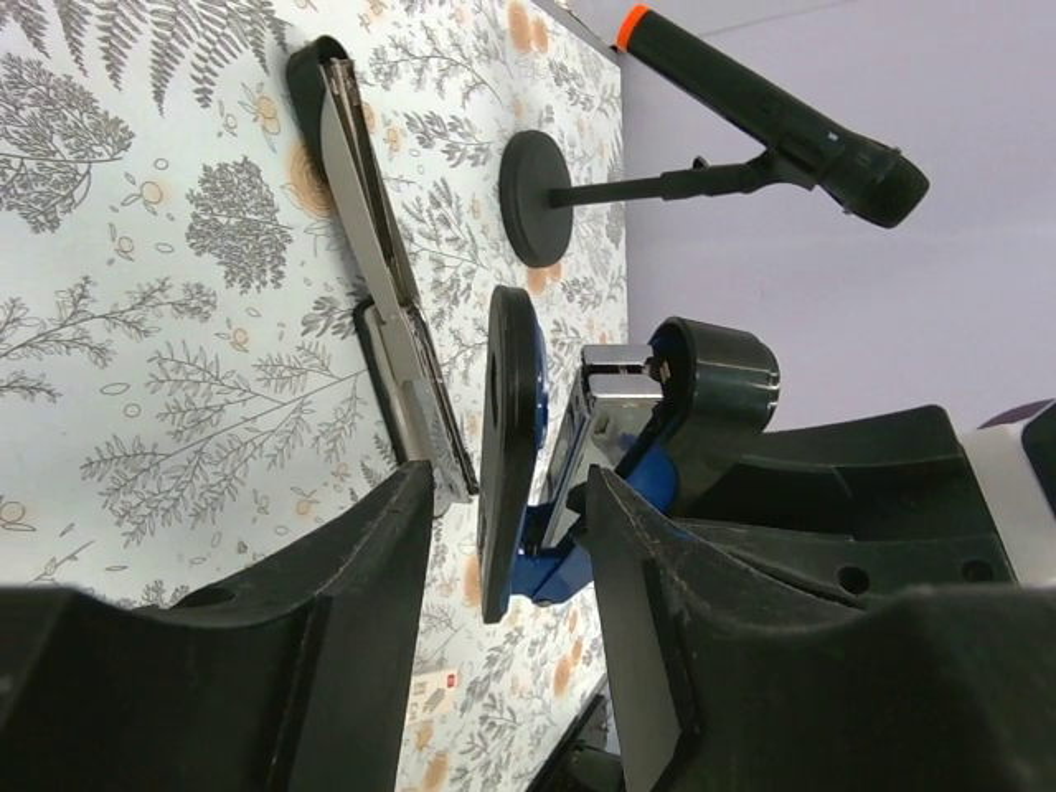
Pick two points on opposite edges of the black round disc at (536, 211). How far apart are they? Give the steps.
Actual span ≈ 11.1 cm
Edges: (529, 130), (542, 266)
Span in pixels = √((542 − 529)² + (266 − 130)²) = 137 px
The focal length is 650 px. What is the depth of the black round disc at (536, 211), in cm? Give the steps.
Depth = focal length × actual span / span in pixels = 650 × 11.1 / 137 = 52.7 cm
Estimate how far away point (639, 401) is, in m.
0.144
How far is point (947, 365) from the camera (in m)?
0.697
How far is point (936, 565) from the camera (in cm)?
18.5
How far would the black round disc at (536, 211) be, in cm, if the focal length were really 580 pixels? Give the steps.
Depth = focal length × actual span / span in pixels = 580 × 11.1 / 137 = 47.0 cm
